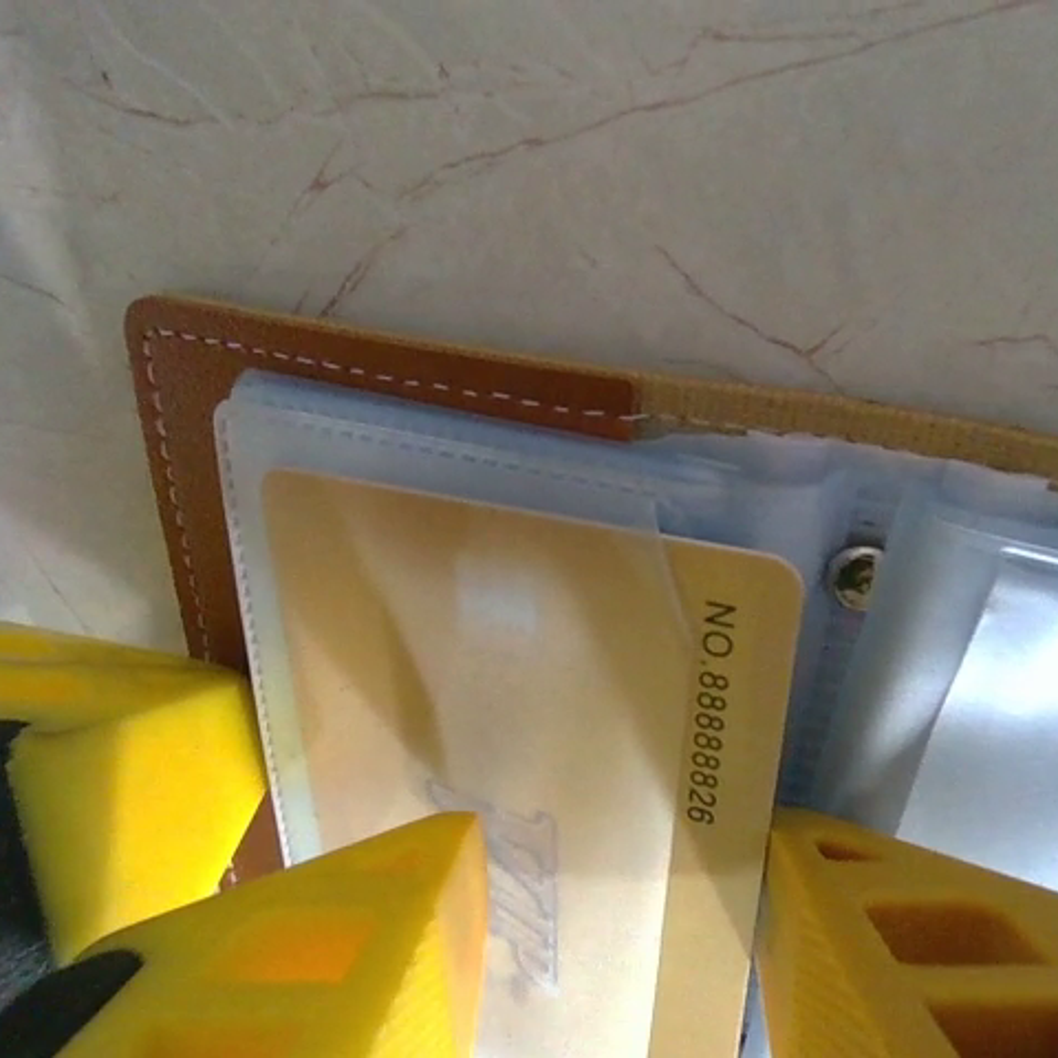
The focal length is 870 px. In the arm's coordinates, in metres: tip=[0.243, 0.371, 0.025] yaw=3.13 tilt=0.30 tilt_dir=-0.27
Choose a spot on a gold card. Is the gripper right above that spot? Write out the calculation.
Gold card: pixel (569, 728)
Going straight down, the gripper lands at: (614, 858)
Gap right in the image ≈ -0.004 m
Gap up in the image ≈ 0.017 m
Image right, in the arm's axes = (cos(yaw), sin(yaw)) = (cos(3.13), sin(3.13)) = (-1.000, 0.012)
Image up, in the arm's axes = (-sin(yaw), cos(yaw)) = (-0.012, -1.000)
Move = gap right × image right + gap up × image up = -0.004 × (-1.000, 0.012) + 0.017 × (-0.012, -1.000) = (0.004, -0.017) m
Target = tip + move = (0.243, 0.371) + (0.004, -0.017) = (0.247, 0.354) m
Length of the move = √(0.004² + (-0.017)²) = 0.017 m
Lined up (within 0.02 m)? 0.017 < 0.02, so yes
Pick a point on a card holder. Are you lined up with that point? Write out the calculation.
Card holder: pixel (393, 378)
Going straight down, the gripper lands at: (614, 858)
Gap right in the image ≈ -0.023 m
Gap up in the image ≈ 0.051 m
Image right, in the arm's axes = (cos(yaw), sin(yaw)) = (cos(3.13), sin(3.13)) = (-1.000, 0.012)
Image up, in the arm's axes = (-sin(yaw), cos(yaw)) = (-0.012, -1.000)
Move = gap right × image right + gap up × image up = -0.023 × (-1.000, 0.012) + 0.051 × (-0.012, -1.000) = (0.022, -0.051) m
Target = tip + move = (0.243, 0.371) + (0.022, -0.051) = (0.265, 0.320) m
Length of the move = √(0.022² + (-0.051)²) = 0.056 m
Lined up (within 0.02 m)? 0.056 ≥ 0.02, so no
